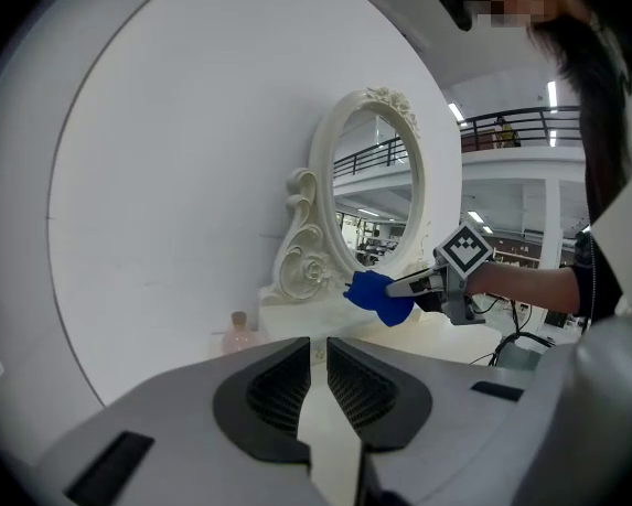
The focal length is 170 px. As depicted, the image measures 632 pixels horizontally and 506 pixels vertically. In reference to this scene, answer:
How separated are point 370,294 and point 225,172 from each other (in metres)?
0.416

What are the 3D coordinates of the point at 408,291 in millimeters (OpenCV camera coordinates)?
(163, 68, 264)

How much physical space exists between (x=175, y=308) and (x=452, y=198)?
1366mm

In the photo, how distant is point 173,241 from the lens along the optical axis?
0.311 metres

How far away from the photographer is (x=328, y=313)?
0.389 meters

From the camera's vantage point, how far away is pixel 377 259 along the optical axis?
22.90 inches

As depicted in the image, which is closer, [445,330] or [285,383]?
[285,383]

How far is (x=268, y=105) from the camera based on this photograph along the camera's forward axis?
34.3 centimetres

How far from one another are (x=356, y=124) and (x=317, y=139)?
0.188 m

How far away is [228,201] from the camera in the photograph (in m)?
0.354

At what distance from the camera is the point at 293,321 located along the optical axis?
0.334 m

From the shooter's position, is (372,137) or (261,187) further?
(372,137)

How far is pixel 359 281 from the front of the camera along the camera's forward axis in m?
0.328

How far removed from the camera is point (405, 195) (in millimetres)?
626

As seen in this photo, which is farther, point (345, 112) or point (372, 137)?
point (372, 137)

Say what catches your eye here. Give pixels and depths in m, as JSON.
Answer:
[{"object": "cloth", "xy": [373, 297], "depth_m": 0.310}]

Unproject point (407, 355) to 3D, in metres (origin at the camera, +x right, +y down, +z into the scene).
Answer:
(0.049, 0.056, 0.074)

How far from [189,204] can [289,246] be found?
0.249 metres
